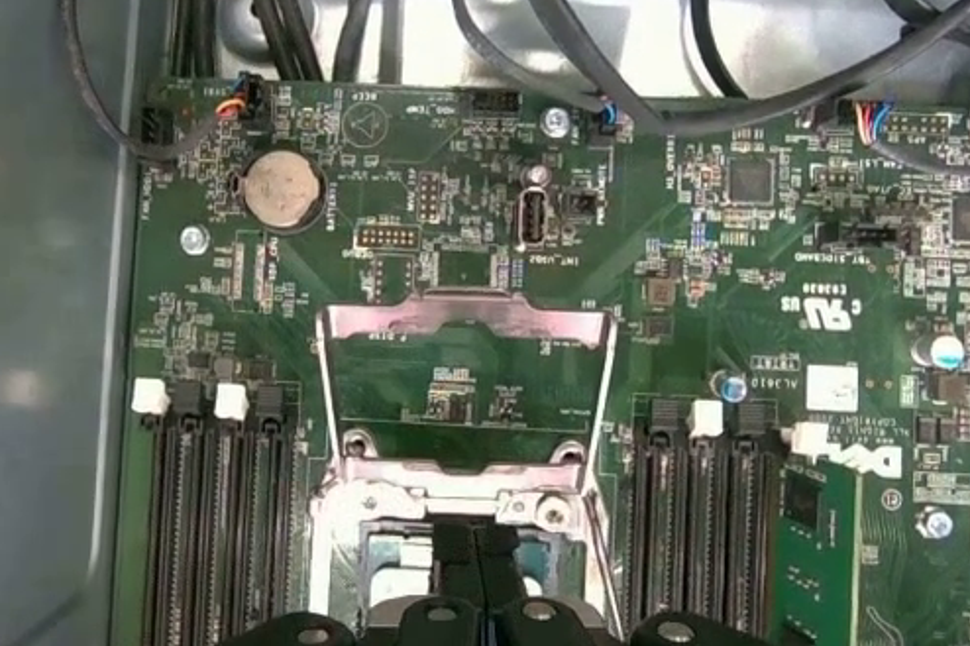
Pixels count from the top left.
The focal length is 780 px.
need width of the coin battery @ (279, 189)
around 22 millimeters
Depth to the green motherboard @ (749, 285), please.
around 202 millimeters
